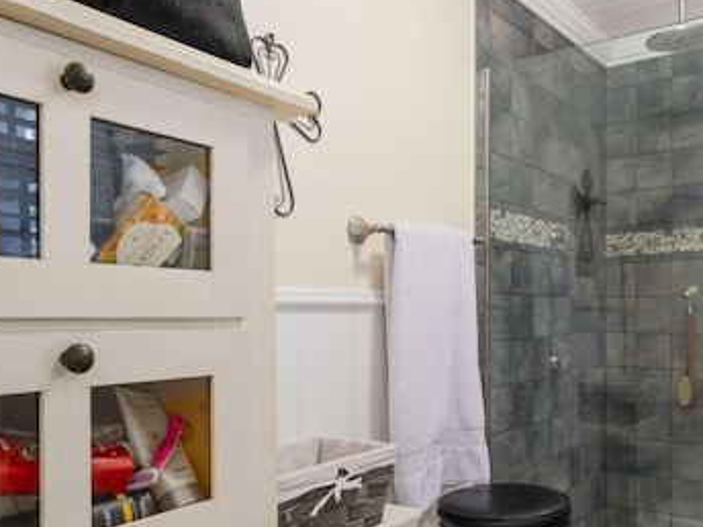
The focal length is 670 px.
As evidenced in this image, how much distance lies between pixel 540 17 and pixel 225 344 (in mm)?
2110

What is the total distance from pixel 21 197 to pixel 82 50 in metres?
0.16

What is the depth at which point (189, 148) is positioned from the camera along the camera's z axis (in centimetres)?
85

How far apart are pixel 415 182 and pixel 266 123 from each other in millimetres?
1054

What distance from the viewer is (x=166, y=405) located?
2.69 feet

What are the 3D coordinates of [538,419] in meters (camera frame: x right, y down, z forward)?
(0.63, 0.53, 2.14)

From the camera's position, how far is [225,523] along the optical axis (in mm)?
825

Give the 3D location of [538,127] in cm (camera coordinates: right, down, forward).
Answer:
(64, -45, 223)

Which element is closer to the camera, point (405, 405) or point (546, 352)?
point (405, 405)

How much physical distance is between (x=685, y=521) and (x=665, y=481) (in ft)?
0.54

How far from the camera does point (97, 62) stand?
761 mm

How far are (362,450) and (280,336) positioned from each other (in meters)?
0.32

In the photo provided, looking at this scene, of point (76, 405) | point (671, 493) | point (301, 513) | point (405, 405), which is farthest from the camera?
point (671, 493)

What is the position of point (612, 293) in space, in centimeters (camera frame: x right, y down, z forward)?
(87, 10, 212)

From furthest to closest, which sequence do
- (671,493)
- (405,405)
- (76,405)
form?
(671,493)
(405,405)
(76,405)

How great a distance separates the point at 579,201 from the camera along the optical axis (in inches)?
86.3

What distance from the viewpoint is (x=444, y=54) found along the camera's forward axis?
2093mm

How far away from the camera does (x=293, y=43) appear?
1.62 meters

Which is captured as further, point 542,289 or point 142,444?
point 542,289

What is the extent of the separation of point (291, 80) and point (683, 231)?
1.28 metres

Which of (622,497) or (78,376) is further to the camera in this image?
(622,497)

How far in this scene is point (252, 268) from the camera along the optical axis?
35.0 inches

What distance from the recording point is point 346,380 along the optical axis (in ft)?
5.52
